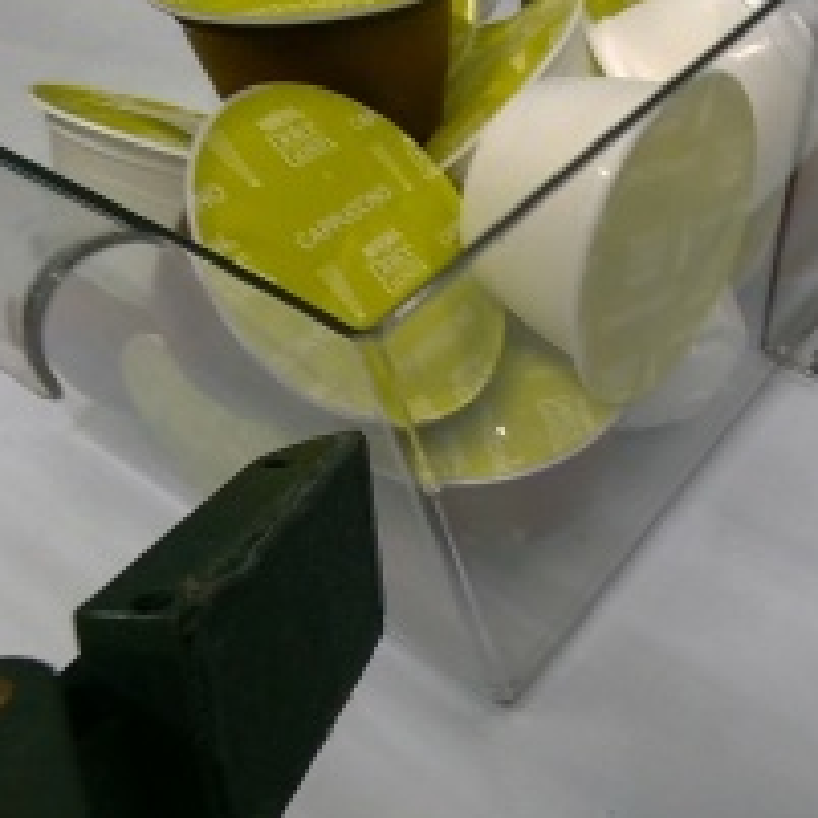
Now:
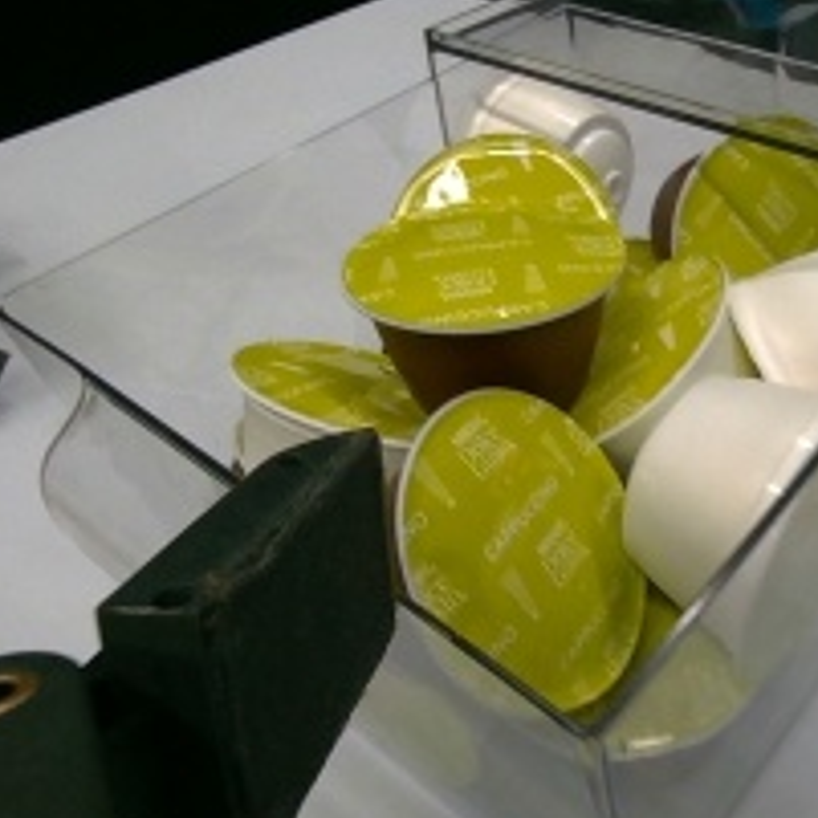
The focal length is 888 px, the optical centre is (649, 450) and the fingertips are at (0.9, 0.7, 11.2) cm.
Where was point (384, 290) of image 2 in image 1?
out of view
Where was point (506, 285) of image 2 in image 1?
out of view
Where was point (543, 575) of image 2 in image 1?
[370, 278]
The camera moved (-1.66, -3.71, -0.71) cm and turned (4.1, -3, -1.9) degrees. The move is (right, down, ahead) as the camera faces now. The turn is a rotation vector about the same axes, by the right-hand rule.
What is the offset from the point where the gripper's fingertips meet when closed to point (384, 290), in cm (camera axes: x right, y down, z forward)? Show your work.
In image 1: out of view, so can't triangulate
Depth ≈ 15.7 cm
Right of the camera = (x − centre x) × depth / focal length = (384 − 649) × 15.7 / 888 = -4.7 cm
Down from the camera = (y − centre y) × depth / focal length = (290 − 450) × 15.7 / 888 = -2.8 cm
From the fingertips = (right, down, depth) − fingertips = (-4.7, -2.8, 15.7) − (0.9, 0.7, 11.2) = (-5.6, -3.5, 4.5) cm
Between the fingers? no
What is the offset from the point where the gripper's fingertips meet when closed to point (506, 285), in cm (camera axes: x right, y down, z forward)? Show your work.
In image 1: out of view, so can't triangulate
Depth ≈ 15.6 cm
Right of the camera = (x − centre x) × depth / focal length = (506 − 649) × 15.6 / 888 = -2.5 cm
Down from the camera = (y − centre y) × depth / focal length = (285 − 450) × 15.6 / 888 = -2.9 cm
From the fingertips = (right, down, depth) − fingertips = (-2.5, -2.9, 15.6) − (0.9, 0.7, 11.2) = (-3.4, -3.6, 4.4) cm
Between the fingers? no
